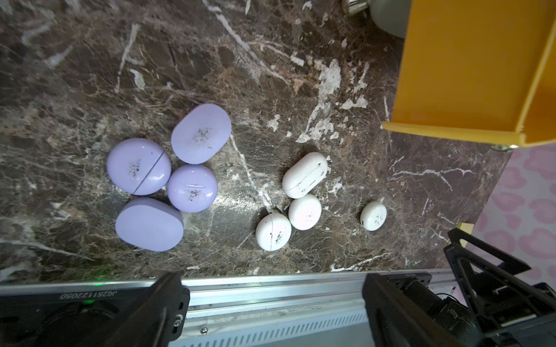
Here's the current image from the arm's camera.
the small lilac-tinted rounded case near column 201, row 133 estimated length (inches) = 2.3
